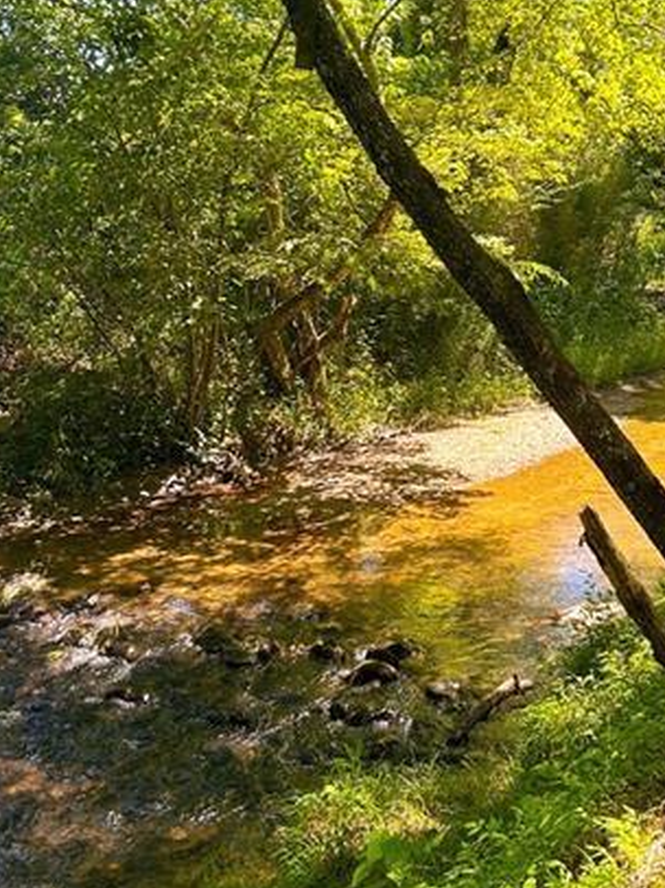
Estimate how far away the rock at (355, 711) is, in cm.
602.0
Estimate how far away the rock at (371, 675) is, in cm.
645.3
